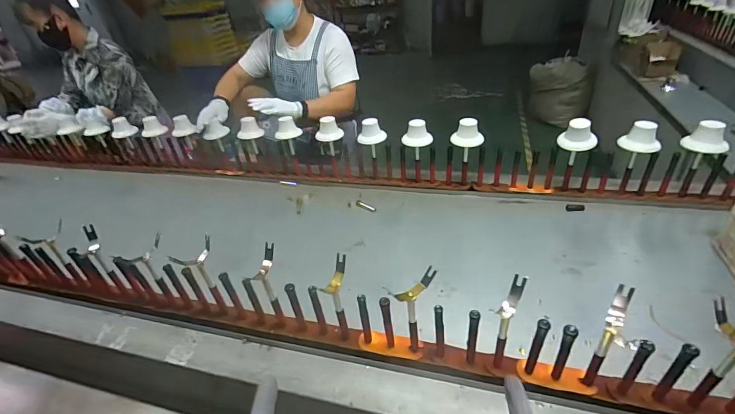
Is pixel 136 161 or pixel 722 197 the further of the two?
pixel 136 161

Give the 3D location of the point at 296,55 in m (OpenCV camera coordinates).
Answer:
(-0.300, -0.640, 1.515)

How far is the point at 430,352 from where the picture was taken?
0.720 m

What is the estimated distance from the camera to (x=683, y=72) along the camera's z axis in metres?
2.151

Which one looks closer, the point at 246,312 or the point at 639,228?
the point at 246,312

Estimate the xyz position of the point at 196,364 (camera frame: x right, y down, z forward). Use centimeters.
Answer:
(-36.7, 33.8, 77.0)

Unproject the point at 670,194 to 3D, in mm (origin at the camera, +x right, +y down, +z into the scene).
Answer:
(847, -34, 1000)

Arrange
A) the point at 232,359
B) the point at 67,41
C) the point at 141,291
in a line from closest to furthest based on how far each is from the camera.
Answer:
1. the point at 232,359
2. the point at 141,291
3. the point at 67,41

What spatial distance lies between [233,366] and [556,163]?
3.336 ft

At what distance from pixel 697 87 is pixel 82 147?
10.496 ft

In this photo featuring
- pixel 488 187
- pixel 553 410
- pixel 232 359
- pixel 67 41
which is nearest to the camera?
pixel 553 410

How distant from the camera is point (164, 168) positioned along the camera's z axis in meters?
1.575

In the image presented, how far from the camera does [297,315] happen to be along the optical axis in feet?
2.561

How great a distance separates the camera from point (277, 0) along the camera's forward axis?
1.396m

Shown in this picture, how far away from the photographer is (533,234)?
1050 mm

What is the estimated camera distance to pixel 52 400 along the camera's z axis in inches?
37.99

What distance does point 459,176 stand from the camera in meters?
1.189

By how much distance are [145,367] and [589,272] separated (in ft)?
3.543

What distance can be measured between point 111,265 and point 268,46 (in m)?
1.120

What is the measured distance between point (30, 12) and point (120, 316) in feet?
5.311

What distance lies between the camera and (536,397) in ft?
2.155

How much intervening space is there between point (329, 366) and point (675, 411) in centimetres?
61.3
